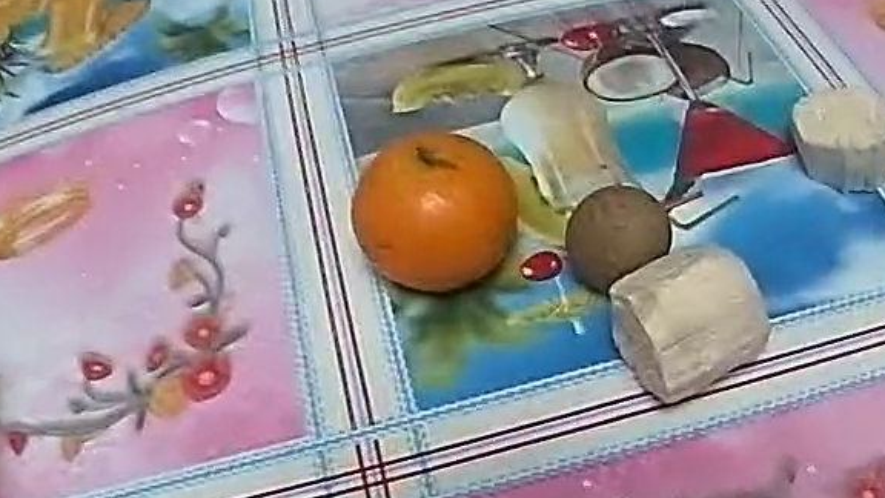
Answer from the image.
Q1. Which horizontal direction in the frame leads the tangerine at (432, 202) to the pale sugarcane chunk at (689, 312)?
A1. Right

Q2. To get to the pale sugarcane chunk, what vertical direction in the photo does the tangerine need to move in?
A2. Down

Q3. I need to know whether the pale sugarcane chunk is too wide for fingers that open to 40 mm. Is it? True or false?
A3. False

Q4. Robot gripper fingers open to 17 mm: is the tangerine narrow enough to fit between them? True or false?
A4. False

